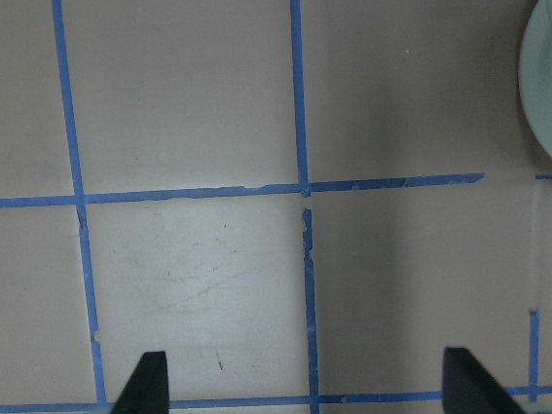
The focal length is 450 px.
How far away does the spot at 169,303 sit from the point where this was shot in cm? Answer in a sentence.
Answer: It's 48.7 centimeters away.
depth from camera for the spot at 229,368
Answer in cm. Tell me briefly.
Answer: Approximately 49.8 centimeters.
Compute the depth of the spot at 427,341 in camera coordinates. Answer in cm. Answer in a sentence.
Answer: The camera is 49.2 centimeters from the spot at 427,341.
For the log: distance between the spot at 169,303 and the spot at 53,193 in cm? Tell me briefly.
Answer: approx 16.9 centimeters
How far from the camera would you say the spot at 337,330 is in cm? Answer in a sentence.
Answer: I'd estimate 49.1 centimeters.
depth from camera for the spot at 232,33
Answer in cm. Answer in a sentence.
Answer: The depth is 44.3 centimeters.
